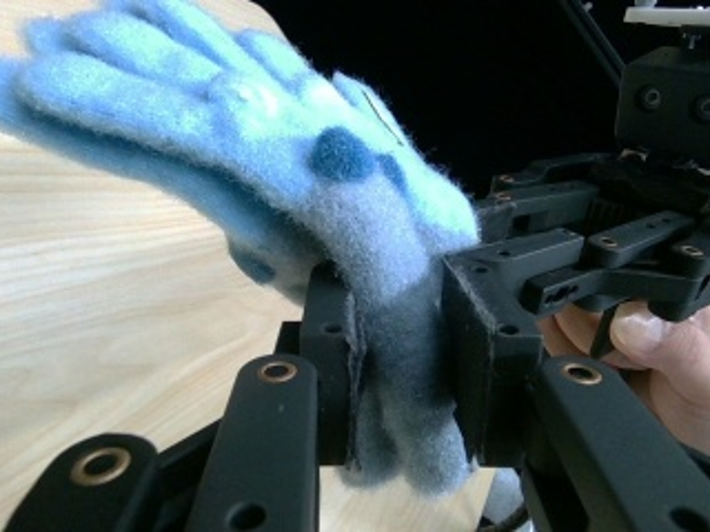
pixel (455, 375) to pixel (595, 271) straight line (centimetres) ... 6.6
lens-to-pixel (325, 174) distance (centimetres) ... 9.1
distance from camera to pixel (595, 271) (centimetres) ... 13.2
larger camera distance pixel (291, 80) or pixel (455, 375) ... pixel (291, 80)
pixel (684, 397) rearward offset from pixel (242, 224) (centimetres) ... 11.1
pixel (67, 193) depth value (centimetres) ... 26.2
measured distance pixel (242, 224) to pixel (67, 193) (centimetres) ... 21.5
